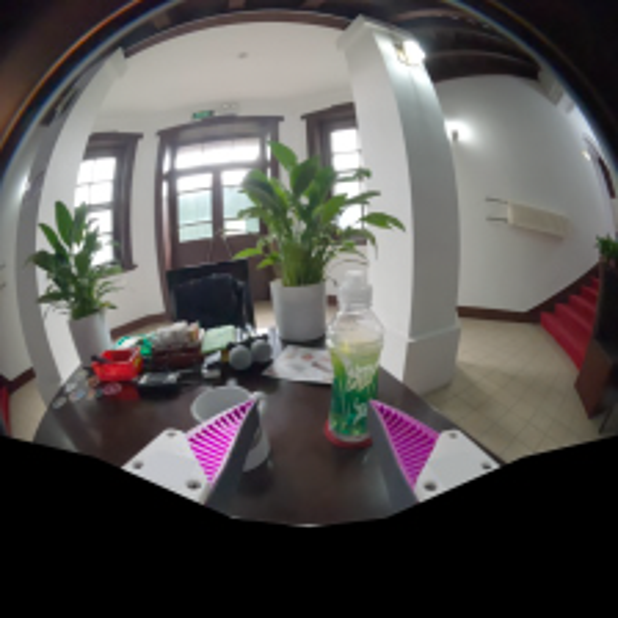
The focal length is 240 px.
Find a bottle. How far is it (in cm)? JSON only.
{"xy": [354, 340], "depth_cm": 24.6}
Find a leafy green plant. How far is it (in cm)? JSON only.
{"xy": [304, 235], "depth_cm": 61.6}
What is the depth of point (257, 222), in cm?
356.9
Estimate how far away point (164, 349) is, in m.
0.552
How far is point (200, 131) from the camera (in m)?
2.621
